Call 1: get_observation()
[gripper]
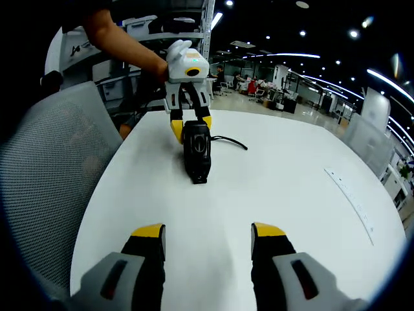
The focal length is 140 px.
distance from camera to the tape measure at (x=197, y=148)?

Depth: 22.1 centimeters.

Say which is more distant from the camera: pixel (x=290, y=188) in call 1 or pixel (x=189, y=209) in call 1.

It would be pixel (x=290, y=188) in call 1.

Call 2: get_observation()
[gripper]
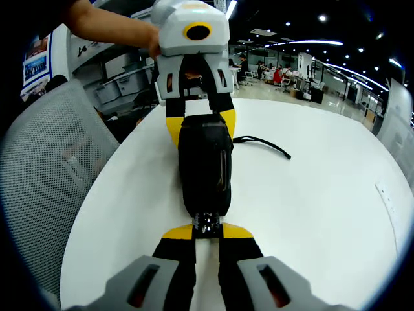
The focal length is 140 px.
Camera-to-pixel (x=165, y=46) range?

That's 10.4 centimeters.

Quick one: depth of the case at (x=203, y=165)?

10.2 centimeters.

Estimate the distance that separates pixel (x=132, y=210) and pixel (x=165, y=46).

Looks like 19.3 centimeters.

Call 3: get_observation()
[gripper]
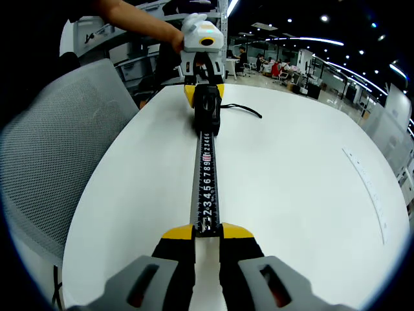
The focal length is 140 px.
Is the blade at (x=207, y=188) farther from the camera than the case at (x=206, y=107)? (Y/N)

N

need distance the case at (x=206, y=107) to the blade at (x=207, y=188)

13.2 centimeters or so.

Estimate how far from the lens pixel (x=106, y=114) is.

Depth: 25.1 centimeters.

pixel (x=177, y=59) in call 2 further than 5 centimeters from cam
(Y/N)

Y

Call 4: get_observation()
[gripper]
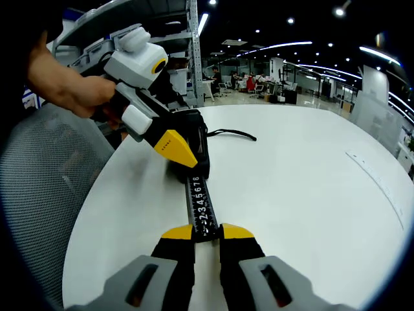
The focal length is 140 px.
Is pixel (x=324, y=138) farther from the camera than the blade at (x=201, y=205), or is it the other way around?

Pixel (x=324, y=138) is the more distant one.

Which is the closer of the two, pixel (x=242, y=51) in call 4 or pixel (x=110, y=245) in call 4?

It's pixel (x=110, y=245) in call 4.

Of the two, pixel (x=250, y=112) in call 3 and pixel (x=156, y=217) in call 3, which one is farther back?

My answer is pixel (x=250, y=112) in call 3.

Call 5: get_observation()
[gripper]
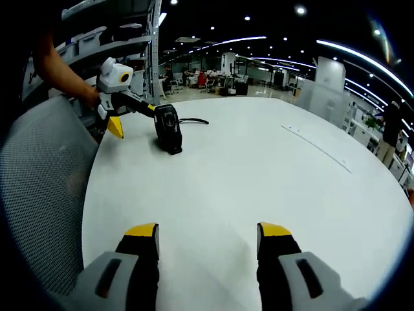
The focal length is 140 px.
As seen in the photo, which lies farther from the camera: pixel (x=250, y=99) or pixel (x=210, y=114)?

Pixel (x=250, y=99) is the more distant one.

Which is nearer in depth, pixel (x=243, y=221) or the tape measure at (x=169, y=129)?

The nearer one is pixel (x=243, y=221).

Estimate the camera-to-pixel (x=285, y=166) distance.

I'd say 24.9 centimeters.

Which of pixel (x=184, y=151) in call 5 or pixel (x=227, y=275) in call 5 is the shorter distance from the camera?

Pixel (x=227, y=275) in call 5 is closest.

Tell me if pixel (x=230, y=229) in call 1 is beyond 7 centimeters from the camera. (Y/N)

Y

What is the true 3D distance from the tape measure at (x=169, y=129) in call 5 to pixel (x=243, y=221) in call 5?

Close to 21.3 centimeters.

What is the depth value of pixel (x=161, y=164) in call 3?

About 19.9 centimeters from the camera.

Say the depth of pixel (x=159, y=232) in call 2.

12.2 centimeters from the camera.

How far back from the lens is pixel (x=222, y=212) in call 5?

It's roughly 17.1 centimeters from the lens.

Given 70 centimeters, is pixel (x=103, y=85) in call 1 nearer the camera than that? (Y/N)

N

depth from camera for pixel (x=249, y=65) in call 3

That's 402.1 centimeters.

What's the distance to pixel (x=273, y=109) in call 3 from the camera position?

Approximately 36.2 centimeters.

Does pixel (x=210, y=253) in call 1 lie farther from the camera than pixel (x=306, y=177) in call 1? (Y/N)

N

